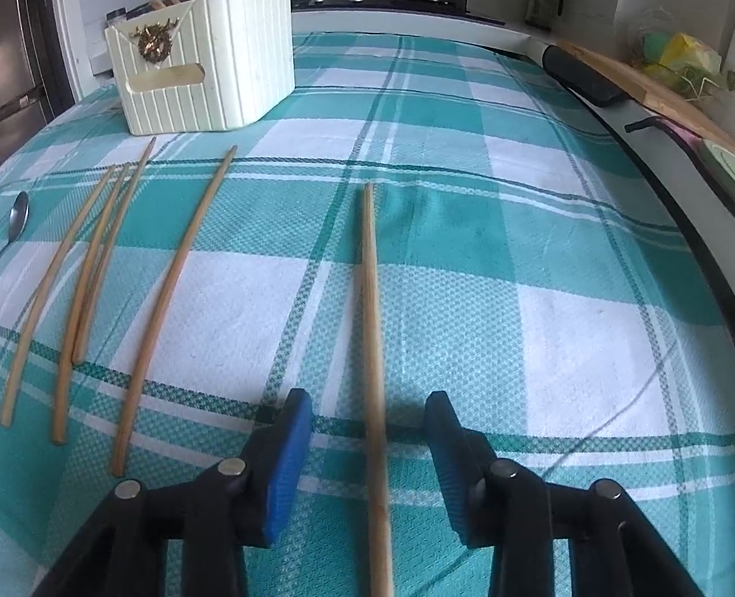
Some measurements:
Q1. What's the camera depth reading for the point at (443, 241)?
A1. 18.3 cm

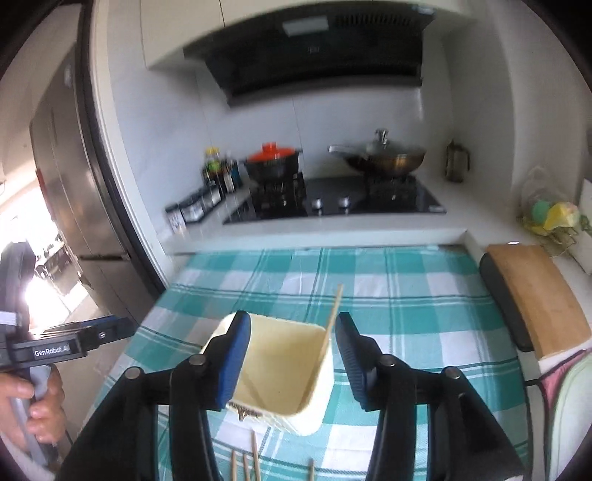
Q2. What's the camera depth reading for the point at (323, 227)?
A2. 63.9 cm

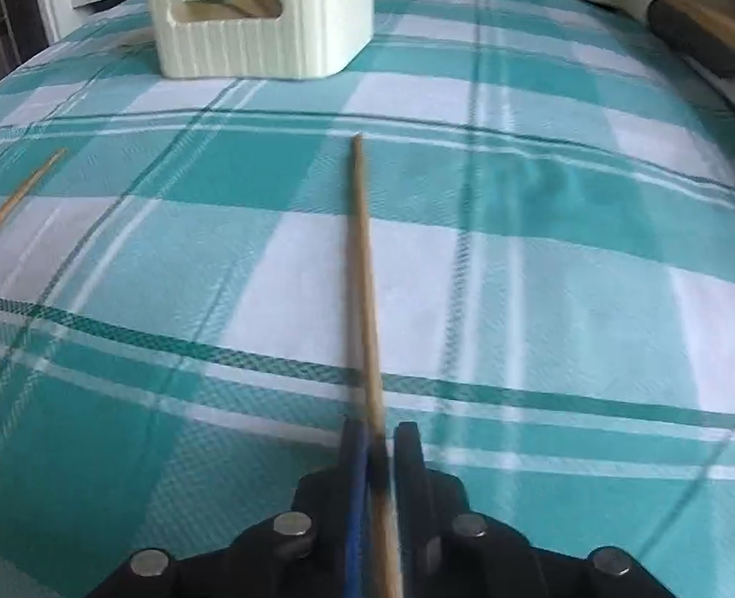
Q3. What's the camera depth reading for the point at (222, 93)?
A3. 29.6 cm

